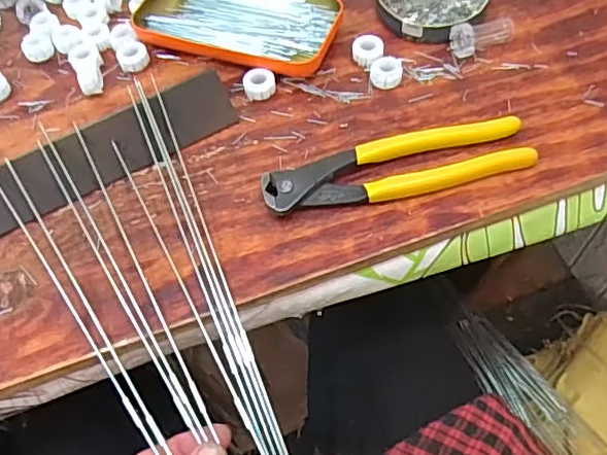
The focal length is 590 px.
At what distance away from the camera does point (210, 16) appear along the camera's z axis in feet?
1.463

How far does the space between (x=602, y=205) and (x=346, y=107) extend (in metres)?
0.179

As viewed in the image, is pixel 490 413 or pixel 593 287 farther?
pixel 593 287

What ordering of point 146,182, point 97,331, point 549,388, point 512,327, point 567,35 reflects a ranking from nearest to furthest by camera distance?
point 97,331, point 146,182, point 567,35, point 549,388, point 512,327

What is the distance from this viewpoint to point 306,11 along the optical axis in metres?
0.440

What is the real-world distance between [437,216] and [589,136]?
0.384 ft

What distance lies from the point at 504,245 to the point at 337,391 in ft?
0.606

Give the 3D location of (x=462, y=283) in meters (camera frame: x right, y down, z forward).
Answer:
(0.267, 0.094, 0.991)

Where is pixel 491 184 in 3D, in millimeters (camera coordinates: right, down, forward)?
(116, -26, 364)

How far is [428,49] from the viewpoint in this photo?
1.380 feet

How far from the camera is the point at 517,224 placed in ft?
1.224

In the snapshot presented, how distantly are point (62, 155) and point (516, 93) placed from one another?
0.298 meters

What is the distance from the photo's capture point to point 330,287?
0.355 m

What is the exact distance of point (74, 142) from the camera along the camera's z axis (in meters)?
0.367

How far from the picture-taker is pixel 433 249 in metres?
0.366

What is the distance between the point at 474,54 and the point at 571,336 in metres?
0.747

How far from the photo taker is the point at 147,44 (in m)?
0.435

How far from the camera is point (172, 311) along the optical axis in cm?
33.5

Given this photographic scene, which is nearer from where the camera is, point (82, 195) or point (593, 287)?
point (82, 195)

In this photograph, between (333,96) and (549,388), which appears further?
(549,388)

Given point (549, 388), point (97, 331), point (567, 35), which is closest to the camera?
point (97, 331)

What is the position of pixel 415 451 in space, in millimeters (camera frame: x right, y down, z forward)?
(78, 156, 410)

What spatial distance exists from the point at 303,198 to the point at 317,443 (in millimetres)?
240
